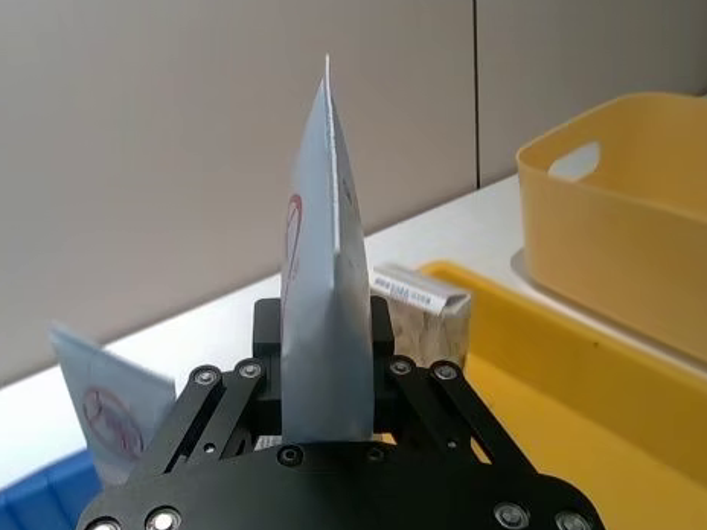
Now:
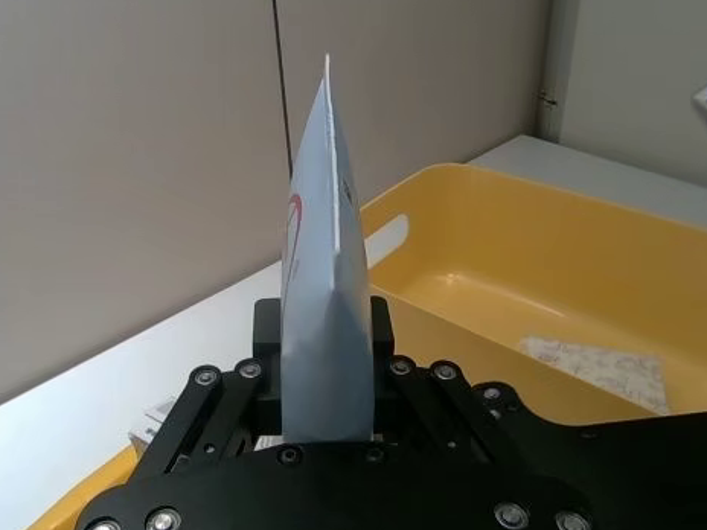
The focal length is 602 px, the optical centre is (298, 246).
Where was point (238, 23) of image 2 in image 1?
out of view
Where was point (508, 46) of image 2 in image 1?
out of view
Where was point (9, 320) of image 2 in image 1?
[237, 221]
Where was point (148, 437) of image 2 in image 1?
[382, 283]
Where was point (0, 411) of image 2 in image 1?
[225, 301]
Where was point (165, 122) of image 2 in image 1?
[373, 53]
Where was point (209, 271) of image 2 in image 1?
[399, 200]
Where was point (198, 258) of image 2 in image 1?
[391, 186]
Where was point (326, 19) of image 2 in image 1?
out of view
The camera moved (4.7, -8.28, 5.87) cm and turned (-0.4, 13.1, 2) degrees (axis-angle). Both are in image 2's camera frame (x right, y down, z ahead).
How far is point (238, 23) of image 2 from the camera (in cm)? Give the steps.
Same point in image 1: out of view, so can't triangulate
Estimated depth ≈ 52.3 cm
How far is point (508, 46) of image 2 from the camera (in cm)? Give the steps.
Same point in image 1: out of view, so can't triangulate
Estimated depth ≈ 82.3 cm
